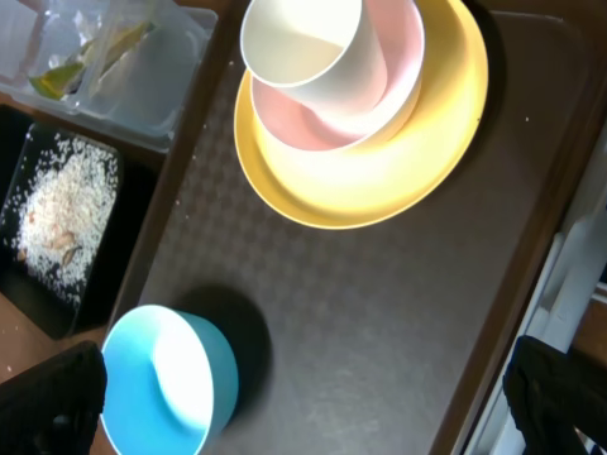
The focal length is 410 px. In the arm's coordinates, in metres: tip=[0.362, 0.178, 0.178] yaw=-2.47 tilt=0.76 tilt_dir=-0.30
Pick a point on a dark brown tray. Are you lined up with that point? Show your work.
Dark brown tray: at (391, 298)
Going straight down, the gripper lands at: (439, 329)
Offset right in the image ≈ -0.030 m
Offset up in the image ≈ 0.017 m
Image right, in the arm's axes = (cos(yaw), sin(yaw)) = (cos(-2.47), sin(-2.47)) = (-0.783, -0.622)
Image up, in the arm's axes = (-sin(yaw), cos(yaw)) = (0.622, -0.783)
Move = offset right × image right + offset up × image up = -0.030 × (-0.783, -0.622) + 0.017 × (0.622, -0.783) = (0.034, 0.005) m
Target = tip + move = (0.362, 0.178) + (0.034, 0.005) = (0.396, 0.183) m
Length of the move = √(0.034² + 0.005²) = 0.034 m
Lined up (within 0.02 m)? 0.034 ≥ 0.02, so no
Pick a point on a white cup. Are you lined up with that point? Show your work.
White cup: at (309, 39)
Going straight down, the gripper lands at: (439, 329)
Offset right in the image ≈ -0.048 m
Offset up in the image ≈ 0.161 m
Image right, in the arm's axes = (cos(yaw), sin(yaw)) = (cos(-2.47), sin(-2.47)) = (-0.783, -0.622)
Image up, in the arm's axes = (-sin(yaw), cos(yaw)) = (0.622, -0.783)
Move = offset right × image right + offset up × image up = -0.048 × (-0.783, -0.622) + 0.161 × (0.622, -0.783) = (0.138, -0.096) m
Target = tip + move = (0.362, 0.178) + (0.138, -0.096) = (0.500, 0.082) m
Length of the move = √(0.138² + (-0.096)²) = 0.168 m
Lined up (within 0.02 m)? 0.168 ≥ 0.02, so no
